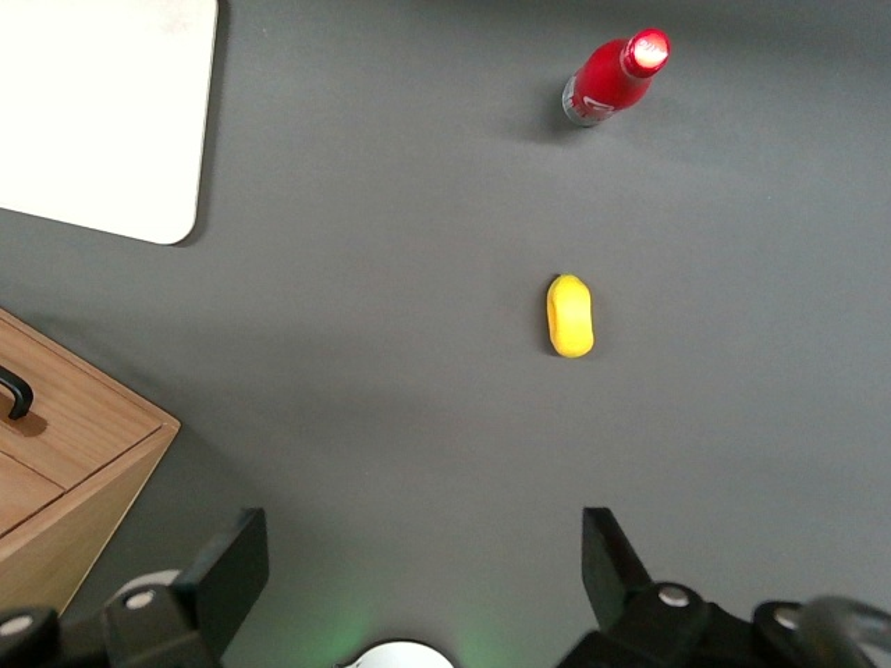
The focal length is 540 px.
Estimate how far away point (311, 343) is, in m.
0.581
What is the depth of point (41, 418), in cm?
49.0
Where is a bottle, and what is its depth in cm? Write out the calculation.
Position in the image: (614, 80)
Opposite edges: (599, 49), (634, 102)
Apparent span = sqrt((634 - 599)**2 + (102 - 49)**2) = 64 px
Physical span ~ 4.8 cm
Distance = focal length * physical span / apparent span = 540 * 4.8 / 64 = 40.5 cm
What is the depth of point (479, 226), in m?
0.550
